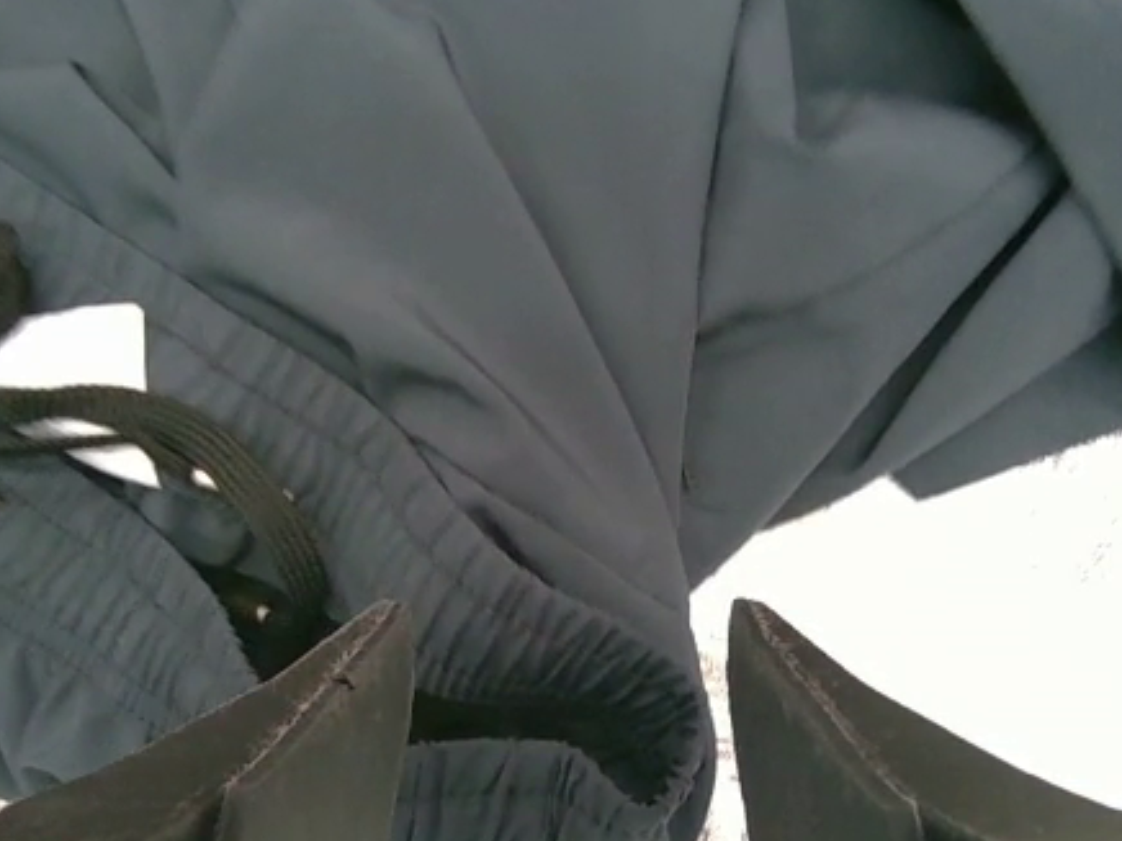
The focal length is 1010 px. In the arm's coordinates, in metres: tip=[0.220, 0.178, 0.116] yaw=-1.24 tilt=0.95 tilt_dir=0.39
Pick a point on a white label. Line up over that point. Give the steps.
White label: pixel (88, 345)
Going straight down, the gripper lands at: (589, 616)
Gap right in the picture ≈ -0.112 m
Gap up in the picture ≈ 0.058 m
Picture right, in the arm's axes = (cos(yaw), sin(yaw)) = (cos(-1.24), sin(-1.24)) = (0.325, -0.946)
Picture up, in the arm's axes = (-sin(yaw), cos(yaw)) = (0.946, 0.325)
Move = gap right × picture right + gap up × picture up = -0.112 × (0.325, -0.946) + 0.058 × (0.946, 0.325) = (0.018, 0.125) m
New position = tip + move = (0.220, 0.178) + (0.018, 0.125) = (0.238, 0.303) m
Length of the move = √(0.018² + 0.125²) = 0.126 m
Lined up before the move (within 0.02 m)? 0.126 ≥ 0.02, so no
